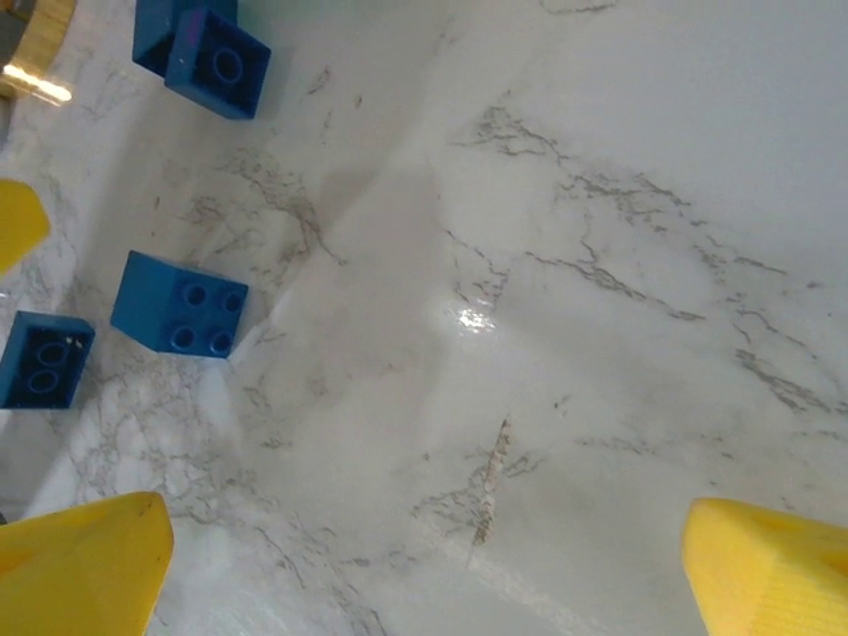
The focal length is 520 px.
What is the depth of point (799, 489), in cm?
10.3
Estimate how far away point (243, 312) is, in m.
0.211
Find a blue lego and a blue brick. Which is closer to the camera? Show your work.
Blue lego: at (175, 308), depth ≈ 19.1 cm
Blue brick: at (48, 347), depth ≈ 26.8 cm
Compare the depths: 19.1 < 26.8
Answer: blue lego
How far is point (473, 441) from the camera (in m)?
0.145
